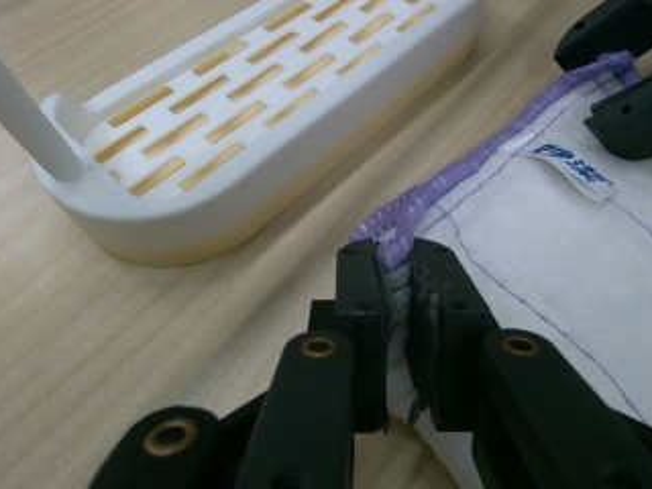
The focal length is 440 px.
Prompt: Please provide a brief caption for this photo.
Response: Robotic grippers handling a cloth on a table

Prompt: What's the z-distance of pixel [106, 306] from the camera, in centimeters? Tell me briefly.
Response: 12.2 cm from the camera.

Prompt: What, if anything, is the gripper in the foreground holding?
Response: The gripper is holding the corner of a white cloth with purple edging.

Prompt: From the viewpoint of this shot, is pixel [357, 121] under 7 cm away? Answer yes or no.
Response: no

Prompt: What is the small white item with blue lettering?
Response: A fabric label

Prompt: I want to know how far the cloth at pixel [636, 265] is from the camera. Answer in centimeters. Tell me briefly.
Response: The camera is 9.7 cm from the cloth at pixel [636, 265].

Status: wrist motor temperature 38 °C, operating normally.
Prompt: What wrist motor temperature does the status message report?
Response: The reported wrist motor temperature is 38 °C.

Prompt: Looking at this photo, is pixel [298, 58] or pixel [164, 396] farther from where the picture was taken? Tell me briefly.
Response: Pixel [298, 58] is the more distant one.

